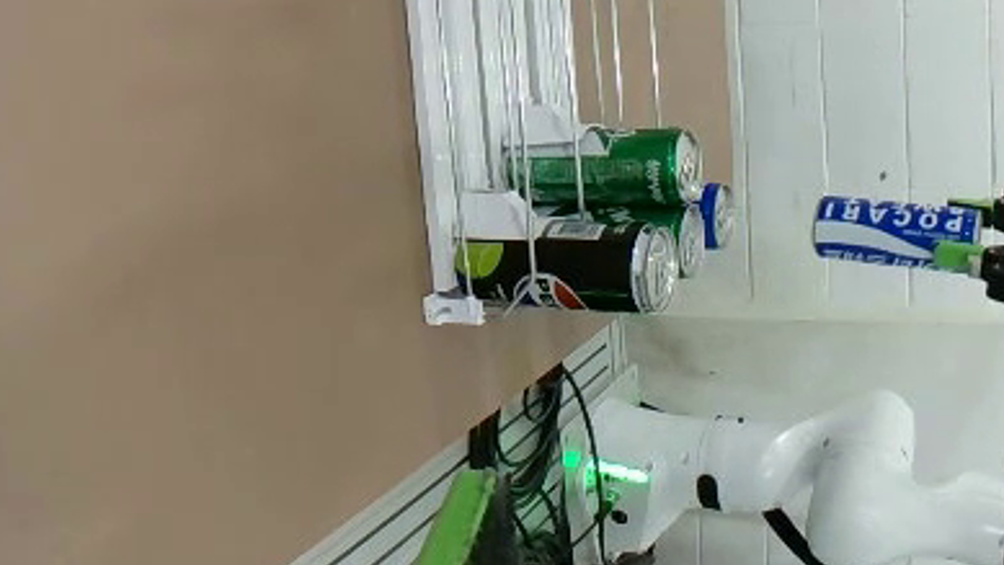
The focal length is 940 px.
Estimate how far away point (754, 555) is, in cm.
224.0
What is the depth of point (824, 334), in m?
2.184
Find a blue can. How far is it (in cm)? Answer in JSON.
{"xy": [876, 233], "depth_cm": 71.2}
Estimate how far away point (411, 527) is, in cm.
81.5
